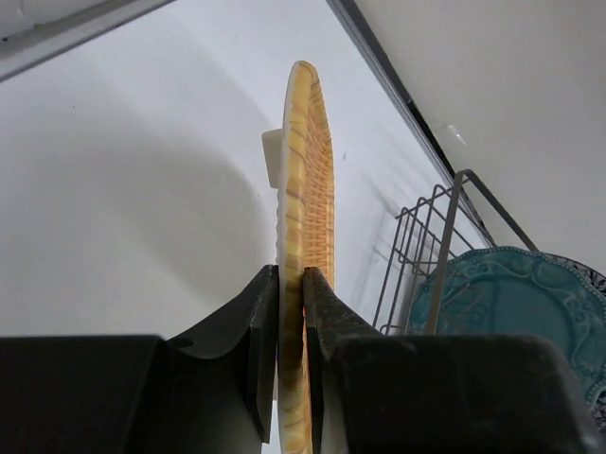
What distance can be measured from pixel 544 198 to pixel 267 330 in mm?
624

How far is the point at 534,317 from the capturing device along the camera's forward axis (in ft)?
1.296

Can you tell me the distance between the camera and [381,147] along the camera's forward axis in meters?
0.508

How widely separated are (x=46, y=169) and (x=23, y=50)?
0.093m

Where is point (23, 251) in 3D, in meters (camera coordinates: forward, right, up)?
(0.238, -0.183, -0.012)

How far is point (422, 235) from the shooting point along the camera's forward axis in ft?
1.717

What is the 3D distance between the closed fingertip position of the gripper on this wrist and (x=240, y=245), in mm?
198

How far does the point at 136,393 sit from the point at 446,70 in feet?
1.933

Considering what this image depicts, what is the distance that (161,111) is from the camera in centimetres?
31.6

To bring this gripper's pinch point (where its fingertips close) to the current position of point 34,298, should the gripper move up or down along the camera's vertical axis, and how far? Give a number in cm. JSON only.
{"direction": "down", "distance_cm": 2.6}

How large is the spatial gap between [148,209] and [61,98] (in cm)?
10.0

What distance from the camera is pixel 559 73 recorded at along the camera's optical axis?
1.512 feet

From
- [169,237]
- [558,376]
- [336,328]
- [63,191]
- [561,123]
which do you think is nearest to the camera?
[558,376]

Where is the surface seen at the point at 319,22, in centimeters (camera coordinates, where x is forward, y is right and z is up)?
(47.7, 1.8, 27.3)

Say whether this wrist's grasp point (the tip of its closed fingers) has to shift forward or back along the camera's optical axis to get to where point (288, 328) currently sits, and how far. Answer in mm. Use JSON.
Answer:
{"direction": "back", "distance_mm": 21}

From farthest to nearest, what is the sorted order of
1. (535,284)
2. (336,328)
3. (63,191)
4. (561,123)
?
(561,123), (535,284), (63,191), (336,328)

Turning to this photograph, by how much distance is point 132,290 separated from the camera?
0.274 m

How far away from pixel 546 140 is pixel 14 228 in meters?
0.617

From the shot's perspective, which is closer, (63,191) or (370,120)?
(63,191)

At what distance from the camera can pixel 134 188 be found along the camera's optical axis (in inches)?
11.41

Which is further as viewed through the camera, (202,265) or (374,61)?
(374,61)

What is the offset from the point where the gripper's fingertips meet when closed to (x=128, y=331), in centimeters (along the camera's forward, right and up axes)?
(11.7, -12.3, -5.6)

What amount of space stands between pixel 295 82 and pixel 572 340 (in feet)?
1.254

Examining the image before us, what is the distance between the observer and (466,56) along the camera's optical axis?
1.636ft

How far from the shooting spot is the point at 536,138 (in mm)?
527

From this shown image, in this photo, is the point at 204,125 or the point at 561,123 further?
the point at 561,123

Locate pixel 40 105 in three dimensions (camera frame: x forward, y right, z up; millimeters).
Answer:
(260, -189, 90)
